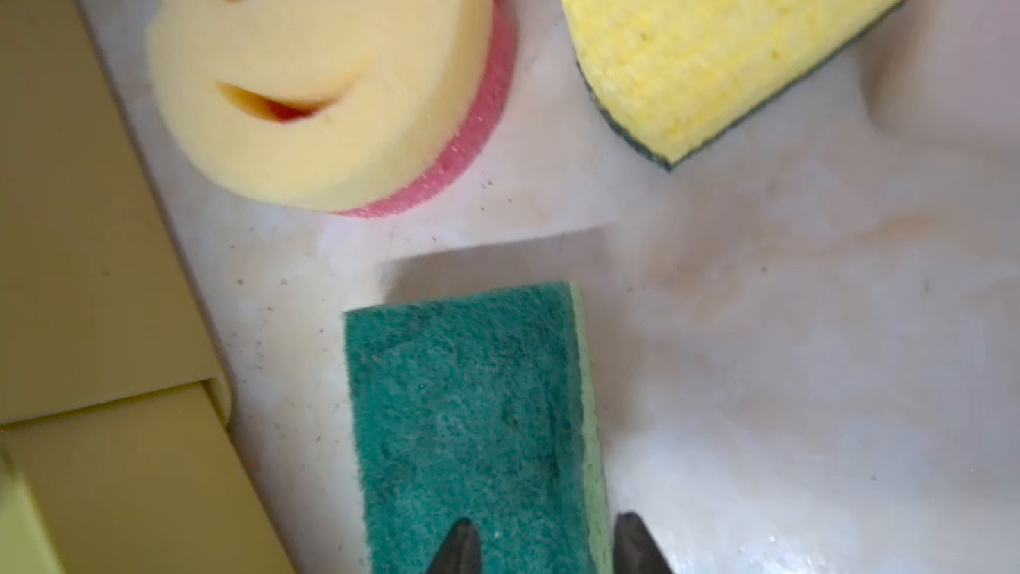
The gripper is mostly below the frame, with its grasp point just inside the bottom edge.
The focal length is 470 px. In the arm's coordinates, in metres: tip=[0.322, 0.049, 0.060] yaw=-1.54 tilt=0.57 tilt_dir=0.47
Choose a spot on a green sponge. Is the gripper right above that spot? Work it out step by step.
Green sponge: pixel (470, 370)
Going straight down, the gripper lands at: (577, 495)
Error right in the image ≈ -0.030 m
Error up in the image ≈ 0.028 m
Image right, in the arm's axes = (cos(yaw), sin(yaw)) = (cos(-1.54), sin(-1.54)) = (0.031, -1.000)
Image up, in the arm's axes = (-sin(yaw), cos(yaw)) = (1.000, 0.031)
Move = error right × image right + error up × image up = -0.030 × (0.031, -1.000) + 0.028 × (1.000, 0.031) = (0.027, 0.031) m
New position = tip + move = (0.322, 0.049) + (0.027, 0.031) = (0.349, 0.080) m
Length of the move = √(0.027² + 0.031²) = 0.041 m
Lined up (within 0.02 m)? 0.041 ≥ 0.02, so no
